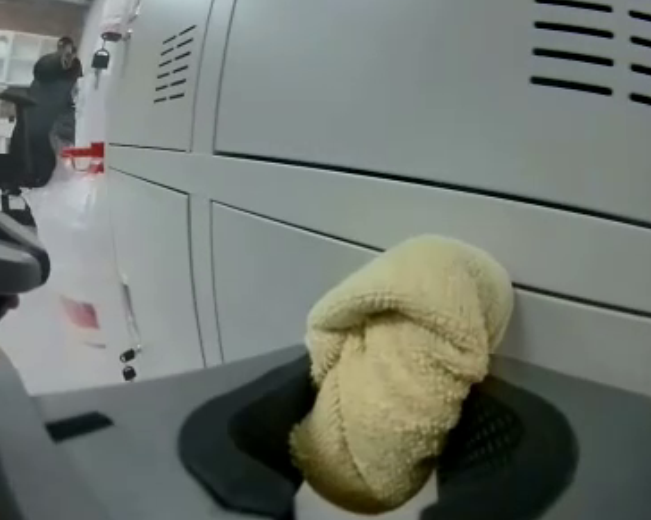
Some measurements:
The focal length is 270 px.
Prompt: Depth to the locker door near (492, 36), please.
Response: ~0.064 meters

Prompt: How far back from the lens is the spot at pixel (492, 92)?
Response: ~0.071 meters

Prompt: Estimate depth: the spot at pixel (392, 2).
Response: ~0.081 meters

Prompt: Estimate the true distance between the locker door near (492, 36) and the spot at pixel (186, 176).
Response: ~0.211 meters

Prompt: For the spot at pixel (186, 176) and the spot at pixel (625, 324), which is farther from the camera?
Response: the spot at pixel (186, 176)

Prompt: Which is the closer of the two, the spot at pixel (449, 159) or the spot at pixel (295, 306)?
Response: the spot at pixel (449, 159)

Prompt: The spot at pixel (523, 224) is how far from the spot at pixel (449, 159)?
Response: ~0.036 meters

